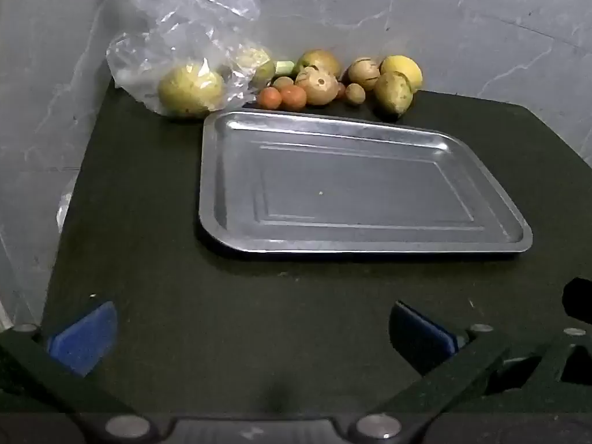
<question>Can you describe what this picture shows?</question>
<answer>A robot gripper with blue-tipped fingers faces an empty metal tray, with a group of assorted produce and a clear plastic bag behind it.</answer>
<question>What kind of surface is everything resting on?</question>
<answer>Everything is resting on a dark tabletop.</answer>
<question>What gripper opening do I need for the yellow-green fruit at column 191, row 91?</question>
<answer>0.070 metres</answer>
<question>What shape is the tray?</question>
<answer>Rectangular with rounded corners</answer>
